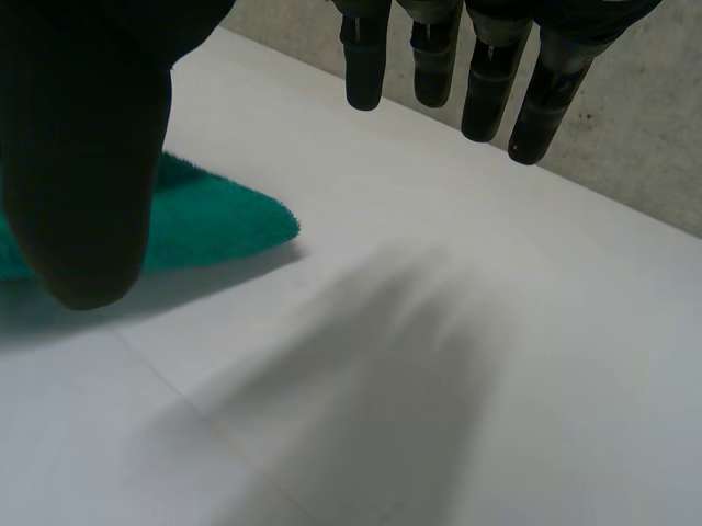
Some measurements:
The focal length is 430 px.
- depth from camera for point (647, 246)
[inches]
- 17.1 inches
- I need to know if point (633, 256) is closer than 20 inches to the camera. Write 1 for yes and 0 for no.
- 1
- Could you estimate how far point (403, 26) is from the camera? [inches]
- 24.1 inches
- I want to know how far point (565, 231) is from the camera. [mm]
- 407 millimetres
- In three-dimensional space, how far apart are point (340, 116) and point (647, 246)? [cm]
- 36.1 centimetres
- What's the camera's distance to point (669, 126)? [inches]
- 18.9 inches
